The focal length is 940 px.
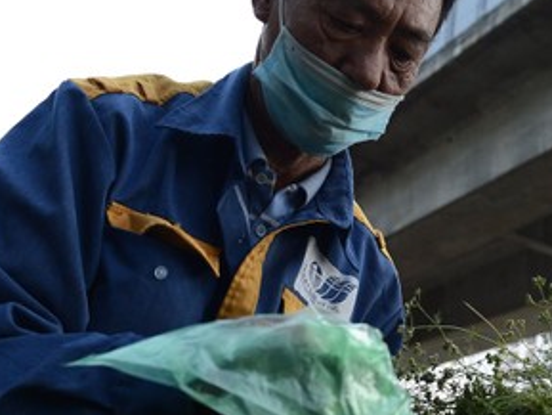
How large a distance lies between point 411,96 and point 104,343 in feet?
23.2

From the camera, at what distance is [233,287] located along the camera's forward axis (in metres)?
1.99

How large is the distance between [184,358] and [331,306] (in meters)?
0.89

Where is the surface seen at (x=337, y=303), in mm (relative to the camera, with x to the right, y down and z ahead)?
(144, 223, 2194)

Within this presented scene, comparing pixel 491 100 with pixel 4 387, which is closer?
pixel 4 387

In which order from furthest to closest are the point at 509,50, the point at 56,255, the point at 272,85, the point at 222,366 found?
the point at 509,50, the point at 272,85, the point at 56,255, the point at 222,366

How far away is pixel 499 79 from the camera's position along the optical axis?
7865 millimetres

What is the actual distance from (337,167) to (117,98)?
1.99 ft

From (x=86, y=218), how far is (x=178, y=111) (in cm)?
38

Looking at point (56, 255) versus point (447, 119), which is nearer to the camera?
point (56, 255)

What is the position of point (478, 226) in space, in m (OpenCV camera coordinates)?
(1.89, 0.18, 8.63)

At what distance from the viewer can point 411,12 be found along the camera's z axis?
2.28 metres

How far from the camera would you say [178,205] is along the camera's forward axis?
2.04m

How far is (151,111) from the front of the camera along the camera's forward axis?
7.09 ft

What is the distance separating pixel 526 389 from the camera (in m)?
1.84

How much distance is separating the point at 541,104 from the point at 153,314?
20.4ft

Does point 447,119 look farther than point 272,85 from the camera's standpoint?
Yes

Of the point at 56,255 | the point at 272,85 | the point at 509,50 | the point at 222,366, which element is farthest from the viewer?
the point at 509,50

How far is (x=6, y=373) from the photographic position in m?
1.51

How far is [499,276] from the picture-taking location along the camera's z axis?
9.61 m

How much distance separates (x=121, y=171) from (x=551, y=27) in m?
5.83

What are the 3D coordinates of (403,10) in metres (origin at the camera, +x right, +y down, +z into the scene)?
(0.31, -0.47, 2.26)

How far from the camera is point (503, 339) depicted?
199 centimetres
